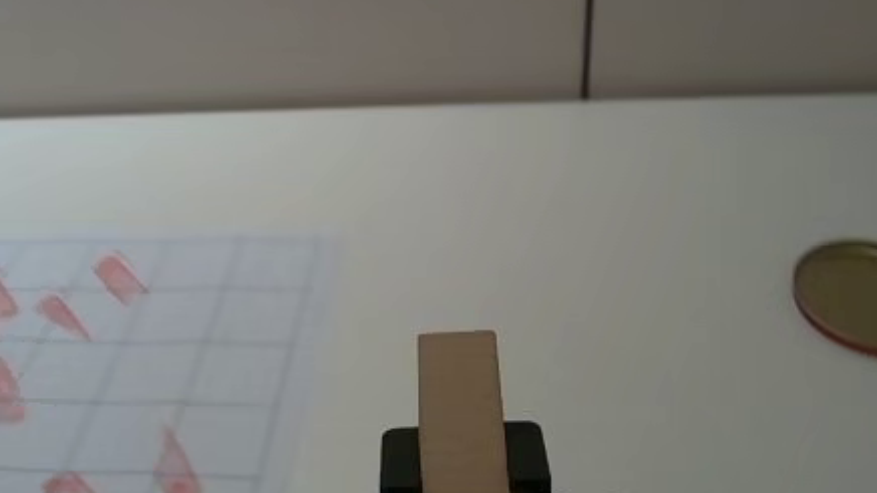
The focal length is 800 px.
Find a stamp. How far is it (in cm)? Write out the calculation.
Pixel: (459, 427)
Opposite edges: (421, 455), (505, 450)
Size in the image = √((505 − 421)² + (455 − 450)²) = 84 px
Actual size ≈ 1.7 cm
Depth = focal length × actual size / size in the image = 800 × 1.7 / 84 = 16.2 cm
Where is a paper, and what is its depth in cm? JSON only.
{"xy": [232, 337], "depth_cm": 35.3}
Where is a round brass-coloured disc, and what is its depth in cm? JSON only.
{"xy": [873, 298], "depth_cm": 34.4}
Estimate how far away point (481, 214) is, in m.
0.399
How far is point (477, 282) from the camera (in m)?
0.368
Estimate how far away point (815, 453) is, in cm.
29.7
